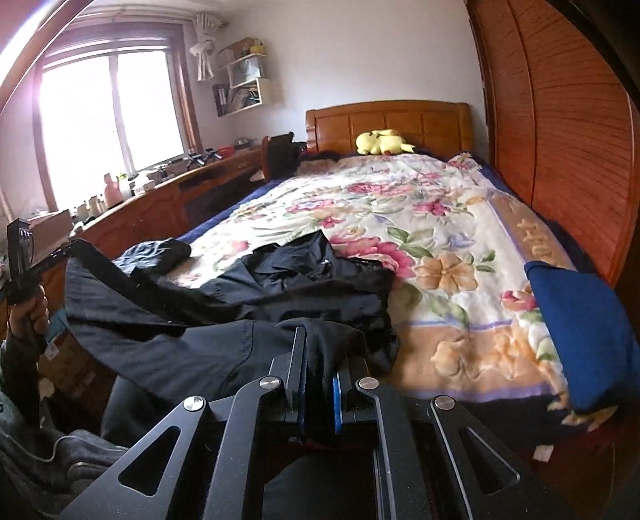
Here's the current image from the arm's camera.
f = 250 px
**Find a floral blanket and give the pixel.**
(400, 208)

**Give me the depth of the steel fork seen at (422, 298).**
I can't answer that: there isn't a steel fork in the photo.

**Is point (179, 146) nearer to the point the photo was taken from than point (474, 164)? Return a boolean.**
false

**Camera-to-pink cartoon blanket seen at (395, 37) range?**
I'd need a view that shows the pink cartoon blanket, and this one doesn't.

